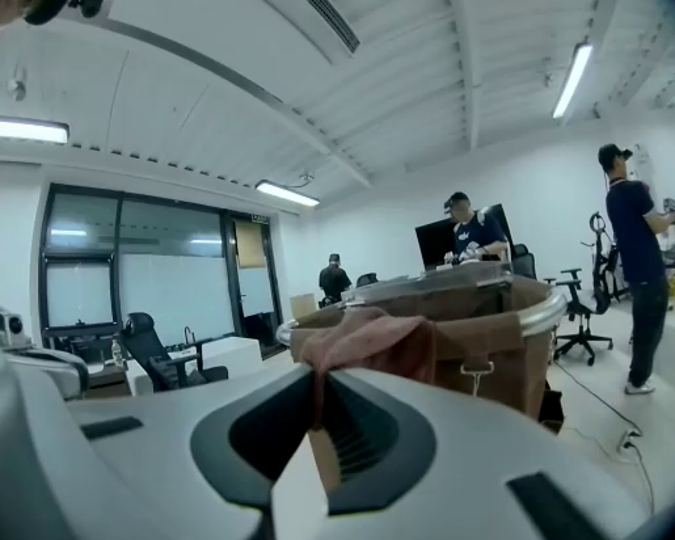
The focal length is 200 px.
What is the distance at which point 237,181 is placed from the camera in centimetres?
276.9

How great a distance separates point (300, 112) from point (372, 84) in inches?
31.94

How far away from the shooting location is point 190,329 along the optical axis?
2.309 m

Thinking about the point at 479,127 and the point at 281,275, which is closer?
the point at 479,127

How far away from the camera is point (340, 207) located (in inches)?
149.00

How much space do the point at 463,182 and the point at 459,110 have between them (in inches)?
43.90

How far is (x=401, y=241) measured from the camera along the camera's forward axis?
3267mm

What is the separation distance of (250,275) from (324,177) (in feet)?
7.089

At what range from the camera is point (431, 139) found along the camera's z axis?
2.589 m

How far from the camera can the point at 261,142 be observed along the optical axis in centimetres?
206.6

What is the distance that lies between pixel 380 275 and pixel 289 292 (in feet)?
5.527

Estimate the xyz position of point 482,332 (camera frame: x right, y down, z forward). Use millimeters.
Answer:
(130, 56, 154)

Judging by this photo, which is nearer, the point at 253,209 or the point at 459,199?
the point at 459,199

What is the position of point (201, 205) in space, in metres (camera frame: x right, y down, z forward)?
(-2.211, -1.056, 2.693)

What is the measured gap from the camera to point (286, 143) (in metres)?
2.208

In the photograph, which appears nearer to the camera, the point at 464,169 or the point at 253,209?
the point at 464,169

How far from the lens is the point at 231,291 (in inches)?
116.19
